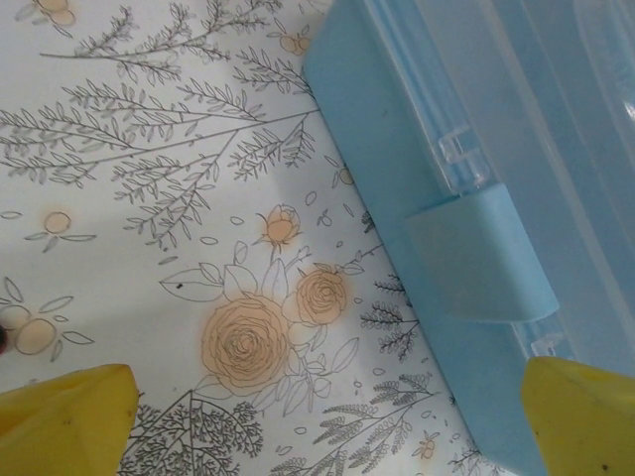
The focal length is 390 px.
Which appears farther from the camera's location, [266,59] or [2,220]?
[266,59]

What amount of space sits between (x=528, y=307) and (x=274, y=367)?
4.16 inches

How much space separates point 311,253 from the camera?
18.9 cm

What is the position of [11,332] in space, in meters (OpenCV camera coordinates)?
(-0.109, 0.033, 0.135)

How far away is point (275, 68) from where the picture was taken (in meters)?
0.199

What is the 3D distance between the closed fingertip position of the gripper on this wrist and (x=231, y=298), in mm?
86

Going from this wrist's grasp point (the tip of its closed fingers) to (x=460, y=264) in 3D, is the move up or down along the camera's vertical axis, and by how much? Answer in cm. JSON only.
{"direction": "up", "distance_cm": 2.4}

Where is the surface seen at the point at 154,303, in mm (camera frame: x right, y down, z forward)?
(-68, 26, 156)

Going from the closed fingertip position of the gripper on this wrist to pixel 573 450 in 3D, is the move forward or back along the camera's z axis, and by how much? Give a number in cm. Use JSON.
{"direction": "back", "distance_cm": 1.8}

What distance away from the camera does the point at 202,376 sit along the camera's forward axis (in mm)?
159

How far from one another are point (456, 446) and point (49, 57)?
0.265m

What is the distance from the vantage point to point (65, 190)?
15.0 centimetres

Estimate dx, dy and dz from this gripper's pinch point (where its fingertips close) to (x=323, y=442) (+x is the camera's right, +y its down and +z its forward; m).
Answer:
(0.000, 0.059, 0.081)

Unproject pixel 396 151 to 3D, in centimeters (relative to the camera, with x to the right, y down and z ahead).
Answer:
(3.2, -3.7, 16.3)

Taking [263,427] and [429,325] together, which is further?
[429,325]

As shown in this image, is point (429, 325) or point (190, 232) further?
point (429, 325)

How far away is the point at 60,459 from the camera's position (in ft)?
0.228

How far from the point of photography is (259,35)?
0.650 ft

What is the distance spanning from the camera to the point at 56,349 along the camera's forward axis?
0.140 meters

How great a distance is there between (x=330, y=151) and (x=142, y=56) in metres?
0.098

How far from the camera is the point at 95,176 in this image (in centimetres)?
15.5

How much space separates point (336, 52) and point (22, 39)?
12.7cm

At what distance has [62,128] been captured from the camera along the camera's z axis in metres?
0.153

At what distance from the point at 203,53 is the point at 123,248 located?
0.100 meters

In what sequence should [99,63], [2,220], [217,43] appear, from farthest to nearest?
[217,43] > [99,63] > [2,220]

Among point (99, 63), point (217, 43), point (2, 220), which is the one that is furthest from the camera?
point (217, 43)

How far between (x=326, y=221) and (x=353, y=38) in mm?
84
